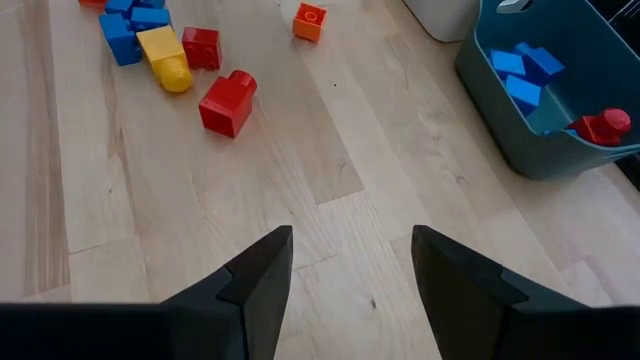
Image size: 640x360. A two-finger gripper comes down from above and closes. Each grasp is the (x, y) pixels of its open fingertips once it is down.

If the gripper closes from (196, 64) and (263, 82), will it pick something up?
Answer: No

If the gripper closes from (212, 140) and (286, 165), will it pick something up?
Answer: No

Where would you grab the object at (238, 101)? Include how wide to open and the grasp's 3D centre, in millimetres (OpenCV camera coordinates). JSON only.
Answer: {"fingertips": [[194, 102], [263, 125]], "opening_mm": 68, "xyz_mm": [-86, -63, 298]}

